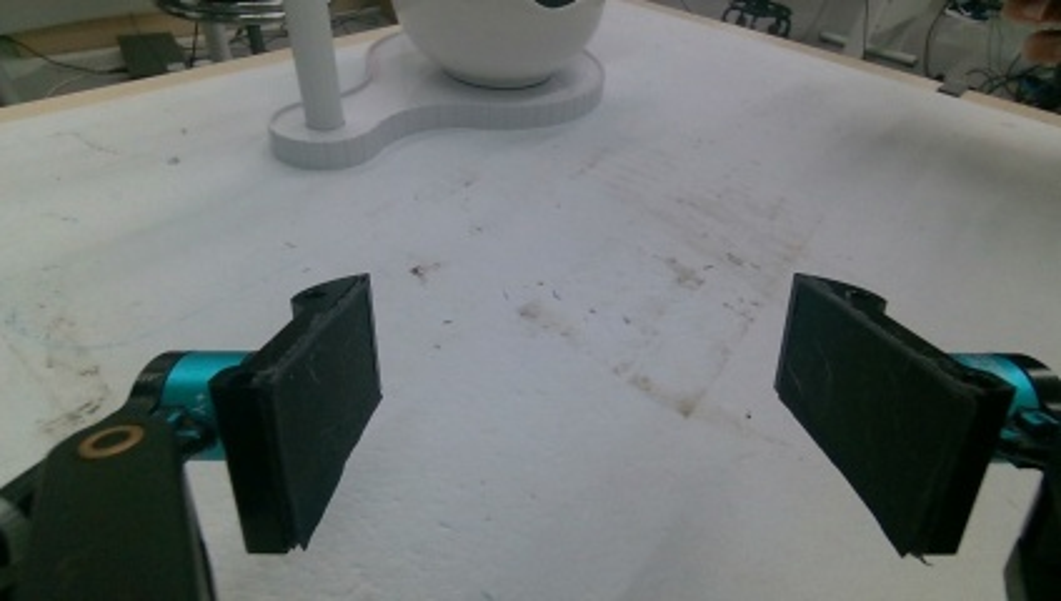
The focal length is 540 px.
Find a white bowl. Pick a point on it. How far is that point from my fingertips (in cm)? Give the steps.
Where the fingertips would meet: at (579, 331), depth ≈ 11.2 cm
White bowl: at (501, 38), depth ≈ 30.6 cm
Ahead = object depth − fingertip depth = 30.6 − 11.2 = 19.4 cm
Right of the fingertips ≈ -2.6 cm
Down from the fingertips ≈ -15.4 cm
Total distance = √(ahead² + right² + down²) = √(19.4² + (-2.6)² + (-15.4)²) = 24.9 cm
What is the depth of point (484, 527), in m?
0.147
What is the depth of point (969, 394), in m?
0.066
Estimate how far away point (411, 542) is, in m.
0.142
